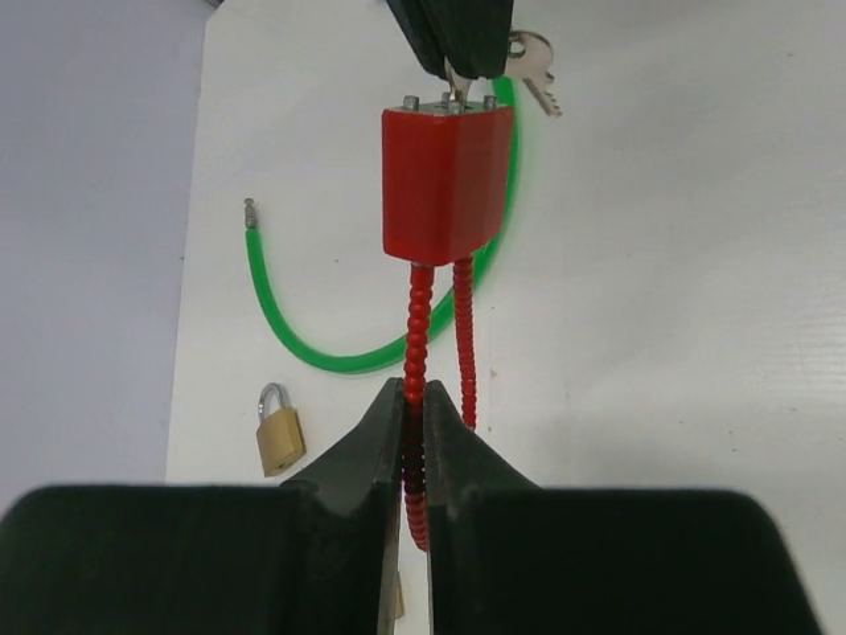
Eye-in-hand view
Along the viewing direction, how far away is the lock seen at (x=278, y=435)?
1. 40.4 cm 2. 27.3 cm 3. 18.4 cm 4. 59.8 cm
1.
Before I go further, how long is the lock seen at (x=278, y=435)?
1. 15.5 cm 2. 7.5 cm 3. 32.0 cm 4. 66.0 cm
2.
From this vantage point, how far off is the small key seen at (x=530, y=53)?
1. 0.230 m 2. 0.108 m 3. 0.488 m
2.
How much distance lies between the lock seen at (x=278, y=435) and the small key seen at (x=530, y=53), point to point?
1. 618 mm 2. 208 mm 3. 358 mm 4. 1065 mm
3.
